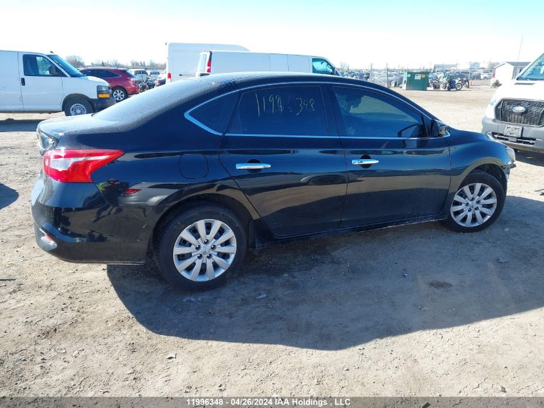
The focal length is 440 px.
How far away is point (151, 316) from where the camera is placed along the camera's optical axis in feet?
10.9

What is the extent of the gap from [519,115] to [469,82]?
42.9m

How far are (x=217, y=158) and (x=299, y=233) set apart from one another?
1084mm

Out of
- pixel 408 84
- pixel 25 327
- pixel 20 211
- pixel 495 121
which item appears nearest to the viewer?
pixel 25 327

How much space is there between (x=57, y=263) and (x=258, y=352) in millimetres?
2289

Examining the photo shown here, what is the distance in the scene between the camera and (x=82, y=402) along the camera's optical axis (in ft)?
8.15

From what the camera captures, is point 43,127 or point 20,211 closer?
point 43,127

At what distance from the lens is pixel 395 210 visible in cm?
438

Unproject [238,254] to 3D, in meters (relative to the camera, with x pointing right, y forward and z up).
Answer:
(-0.28, 3.69, -0.43)

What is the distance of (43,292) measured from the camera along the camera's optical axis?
3592 millimetres

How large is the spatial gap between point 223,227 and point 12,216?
3.17 metres

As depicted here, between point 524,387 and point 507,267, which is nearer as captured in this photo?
point 524,387

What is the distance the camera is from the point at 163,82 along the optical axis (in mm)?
24651

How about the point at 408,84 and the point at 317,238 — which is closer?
the point at 317,238

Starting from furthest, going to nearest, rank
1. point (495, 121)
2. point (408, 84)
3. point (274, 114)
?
point (408, 84) → point (495, 121) → point (274, 114)

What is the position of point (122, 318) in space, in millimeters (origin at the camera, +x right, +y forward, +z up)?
(-1130, 3280, -865)

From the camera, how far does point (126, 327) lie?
318 cm

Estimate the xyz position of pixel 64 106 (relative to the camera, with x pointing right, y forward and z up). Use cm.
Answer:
(-629, 1321, 296)

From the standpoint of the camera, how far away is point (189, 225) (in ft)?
11.3

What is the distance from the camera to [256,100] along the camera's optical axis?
12.2 feet

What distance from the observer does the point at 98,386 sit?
8.56 ft

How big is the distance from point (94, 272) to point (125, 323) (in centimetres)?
96

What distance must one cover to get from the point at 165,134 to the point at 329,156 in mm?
1438
